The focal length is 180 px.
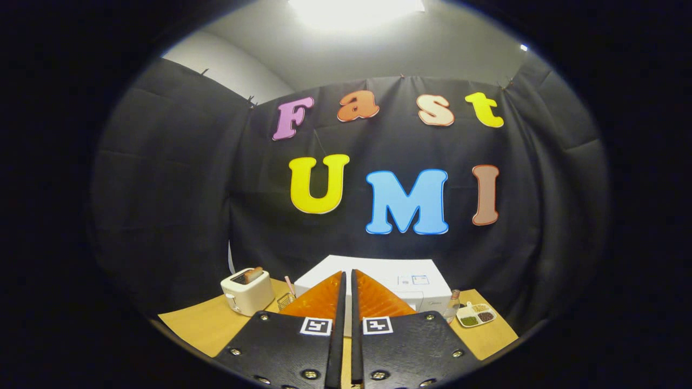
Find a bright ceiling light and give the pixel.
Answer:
(354, 8)

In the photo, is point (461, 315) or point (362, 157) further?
point (362, 157)

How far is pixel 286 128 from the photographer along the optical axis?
0.852 meters

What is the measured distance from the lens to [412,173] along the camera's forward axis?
0.672 metres

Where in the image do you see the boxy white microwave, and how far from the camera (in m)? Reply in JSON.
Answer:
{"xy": [400, 281], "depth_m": 0.411}

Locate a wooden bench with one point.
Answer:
(205,324)

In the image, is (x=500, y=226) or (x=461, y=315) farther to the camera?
(x=500, y=226)

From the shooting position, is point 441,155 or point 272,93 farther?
point 272,93

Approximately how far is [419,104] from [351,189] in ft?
1.926

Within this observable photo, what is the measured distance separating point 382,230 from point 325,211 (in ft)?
0.853

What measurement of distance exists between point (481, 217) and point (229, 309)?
1.103 m

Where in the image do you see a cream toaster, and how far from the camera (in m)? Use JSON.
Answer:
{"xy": [247, 292], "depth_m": 0.440}

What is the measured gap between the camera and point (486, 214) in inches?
23.01

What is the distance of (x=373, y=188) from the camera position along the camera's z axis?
0.712 meters

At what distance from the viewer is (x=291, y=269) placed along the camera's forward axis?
0.786 meters

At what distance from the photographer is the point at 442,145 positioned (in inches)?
25.38

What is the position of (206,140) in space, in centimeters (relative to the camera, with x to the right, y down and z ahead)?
(-78.3, -38.0, 66.4)

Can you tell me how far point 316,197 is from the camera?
30.32 inches

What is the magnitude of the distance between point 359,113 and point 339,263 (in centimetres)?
75.7

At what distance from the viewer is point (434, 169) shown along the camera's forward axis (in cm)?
64.6

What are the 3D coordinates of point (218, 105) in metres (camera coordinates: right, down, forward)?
(-0.807, -0.670, 0.680)
